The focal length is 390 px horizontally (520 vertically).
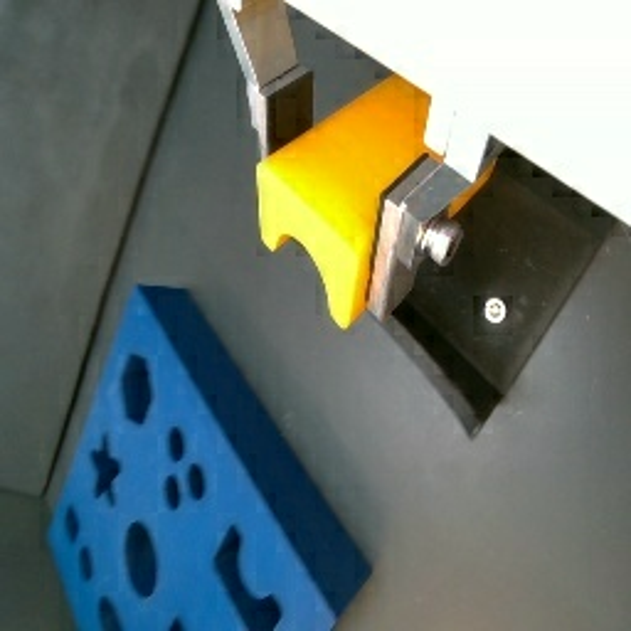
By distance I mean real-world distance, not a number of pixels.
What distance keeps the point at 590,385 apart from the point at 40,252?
450 mm

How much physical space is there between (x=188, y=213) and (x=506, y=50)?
0.311 metres

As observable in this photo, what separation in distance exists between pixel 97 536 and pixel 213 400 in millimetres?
163

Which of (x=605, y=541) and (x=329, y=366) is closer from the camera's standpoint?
(x=605, y=541)

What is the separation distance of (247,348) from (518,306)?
189 mm

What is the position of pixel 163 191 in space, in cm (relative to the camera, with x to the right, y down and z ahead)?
(-13.5, -8.9, 36.0)

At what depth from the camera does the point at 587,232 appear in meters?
0.179

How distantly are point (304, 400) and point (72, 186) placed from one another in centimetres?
27.3

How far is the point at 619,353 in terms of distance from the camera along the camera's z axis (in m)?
0.178

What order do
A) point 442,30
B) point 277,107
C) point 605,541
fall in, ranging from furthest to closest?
point 605,541 → point 277,107 → point 442,30

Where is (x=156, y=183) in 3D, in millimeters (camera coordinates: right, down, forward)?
(-145, -96, 366)

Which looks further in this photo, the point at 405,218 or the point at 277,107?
the point at 277,107

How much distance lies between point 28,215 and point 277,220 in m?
0.340

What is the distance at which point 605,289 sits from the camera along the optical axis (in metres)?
0.181

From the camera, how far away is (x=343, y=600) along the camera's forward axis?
0.701 feet

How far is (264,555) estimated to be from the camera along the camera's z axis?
227 millimetres

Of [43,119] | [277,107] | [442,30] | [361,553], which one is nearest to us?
[442,30]

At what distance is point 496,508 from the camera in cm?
20.5

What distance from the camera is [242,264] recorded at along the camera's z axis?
1.004ft

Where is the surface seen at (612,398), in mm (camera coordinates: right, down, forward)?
(143, 28, 179)

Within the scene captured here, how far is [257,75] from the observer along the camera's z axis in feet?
0.431

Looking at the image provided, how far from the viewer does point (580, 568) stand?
0.185 m

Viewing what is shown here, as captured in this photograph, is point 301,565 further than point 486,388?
Yes
